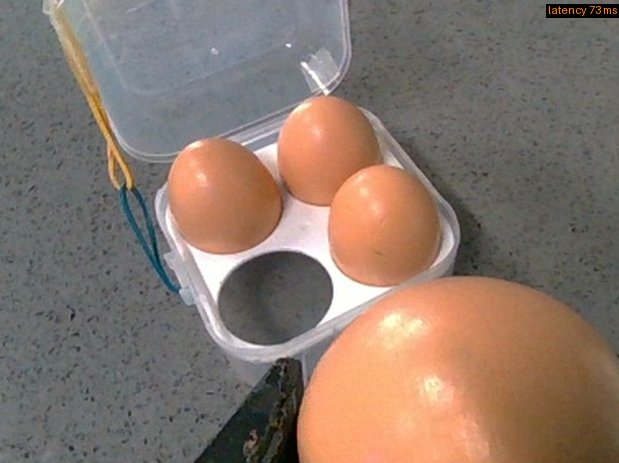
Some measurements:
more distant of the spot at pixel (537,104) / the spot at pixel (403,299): The spot at pixel (537,104).
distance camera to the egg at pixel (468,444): 2.6 in.
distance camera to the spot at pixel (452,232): 9.5 in.
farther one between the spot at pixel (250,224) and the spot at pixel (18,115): The spot at pixel (18,115).
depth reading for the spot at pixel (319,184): 10.0 in.
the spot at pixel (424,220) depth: 8.9 in.
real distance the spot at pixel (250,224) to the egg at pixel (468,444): 7.3 in.
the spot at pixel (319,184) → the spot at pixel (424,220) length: 1.9 in.
